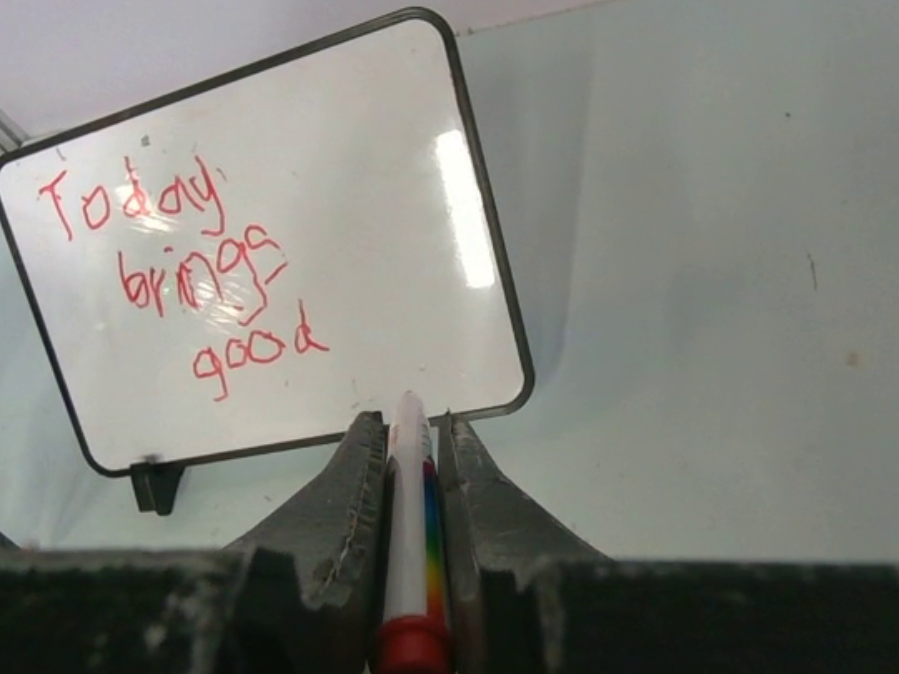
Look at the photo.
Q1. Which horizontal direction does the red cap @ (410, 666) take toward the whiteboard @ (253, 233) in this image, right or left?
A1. left

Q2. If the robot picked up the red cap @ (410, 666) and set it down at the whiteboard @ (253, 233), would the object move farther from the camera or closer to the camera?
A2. farther

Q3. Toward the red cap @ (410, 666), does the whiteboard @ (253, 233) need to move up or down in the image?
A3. down

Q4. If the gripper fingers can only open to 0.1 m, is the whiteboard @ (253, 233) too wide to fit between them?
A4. yep

